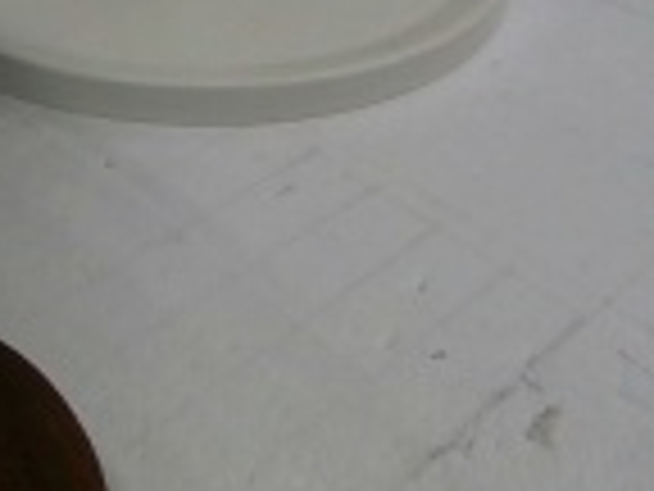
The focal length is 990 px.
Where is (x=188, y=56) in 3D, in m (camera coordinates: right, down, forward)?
(-0.037, -0.050, 0.263)

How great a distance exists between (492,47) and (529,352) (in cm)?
12.3

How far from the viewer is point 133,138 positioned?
0.250 meters

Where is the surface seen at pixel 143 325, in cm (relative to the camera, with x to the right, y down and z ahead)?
(-3.8, 1.7, 20.2)

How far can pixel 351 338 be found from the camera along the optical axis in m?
0.206

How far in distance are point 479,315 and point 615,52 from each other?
12.6 cm

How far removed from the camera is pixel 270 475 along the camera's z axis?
179mm

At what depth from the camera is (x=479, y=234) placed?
0.237 meters

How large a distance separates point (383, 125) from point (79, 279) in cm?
9.6

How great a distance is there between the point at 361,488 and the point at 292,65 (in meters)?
0.125

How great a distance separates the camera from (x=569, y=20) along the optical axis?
1.049ft

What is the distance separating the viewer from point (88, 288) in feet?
0.684

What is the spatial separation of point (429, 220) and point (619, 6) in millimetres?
134

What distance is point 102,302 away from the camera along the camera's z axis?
20.6cm

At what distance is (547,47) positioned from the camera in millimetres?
306

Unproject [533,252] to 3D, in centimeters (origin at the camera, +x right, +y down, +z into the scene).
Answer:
(4.6, 0.2, 23.4)

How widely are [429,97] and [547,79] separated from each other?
0.121 ft

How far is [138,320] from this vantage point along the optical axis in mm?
203
